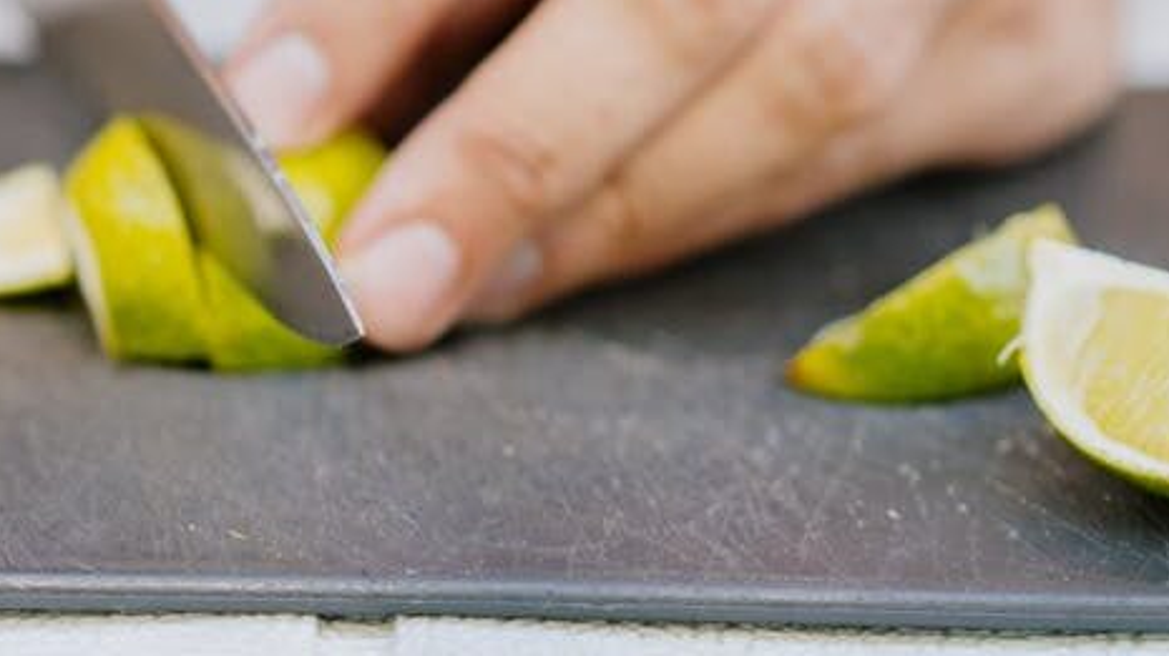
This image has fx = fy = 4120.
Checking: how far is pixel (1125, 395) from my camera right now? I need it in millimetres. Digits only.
537

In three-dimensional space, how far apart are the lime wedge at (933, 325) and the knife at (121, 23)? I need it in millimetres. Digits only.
129

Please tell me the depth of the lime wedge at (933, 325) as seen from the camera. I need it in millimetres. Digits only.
557

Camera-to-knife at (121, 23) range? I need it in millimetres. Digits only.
603

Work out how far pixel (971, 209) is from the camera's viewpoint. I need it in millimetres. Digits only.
624

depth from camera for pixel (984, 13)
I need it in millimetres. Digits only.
629

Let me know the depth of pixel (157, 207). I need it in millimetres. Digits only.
570

